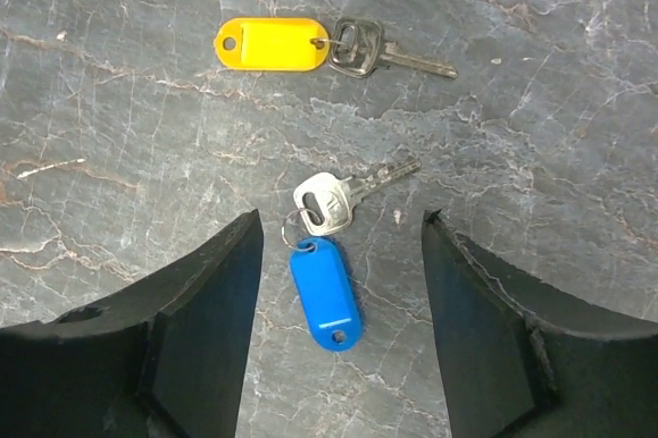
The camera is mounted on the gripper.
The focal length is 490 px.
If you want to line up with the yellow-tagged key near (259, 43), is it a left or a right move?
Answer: Left, as far as I can tell.
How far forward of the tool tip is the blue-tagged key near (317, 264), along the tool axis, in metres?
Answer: Close to 0.014 metres.
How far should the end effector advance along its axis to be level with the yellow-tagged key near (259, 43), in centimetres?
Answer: Something like 8.8 centimetres.
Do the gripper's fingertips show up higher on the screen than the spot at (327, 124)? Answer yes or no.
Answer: No.
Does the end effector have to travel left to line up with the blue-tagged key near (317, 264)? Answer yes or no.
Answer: yes
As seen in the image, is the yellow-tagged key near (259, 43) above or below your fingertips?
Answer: In the image, the yellow-tagged key near (259, 43) is above the fingertips.
